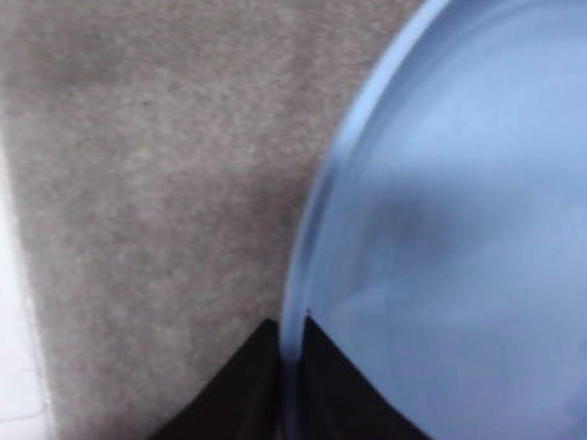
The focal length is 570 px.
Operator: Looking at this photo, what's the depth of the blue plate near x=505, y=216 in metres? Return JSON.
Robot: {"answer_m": 0.145}
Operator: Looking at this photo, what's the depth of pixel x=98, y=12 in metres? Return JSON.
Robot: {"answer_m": 0.139}
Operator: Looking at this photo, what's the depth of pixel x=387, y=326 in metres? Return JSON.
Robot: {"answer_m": 0.137}
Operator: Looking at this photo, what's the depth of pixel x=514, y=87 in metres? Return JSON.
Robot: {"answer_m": 0.137}
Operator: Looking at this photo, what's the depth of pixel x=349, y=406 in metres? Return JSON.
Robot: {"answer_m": 0.085}
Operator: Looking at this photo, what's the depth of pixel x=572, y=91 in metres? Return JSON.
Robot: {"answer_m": 0.143}
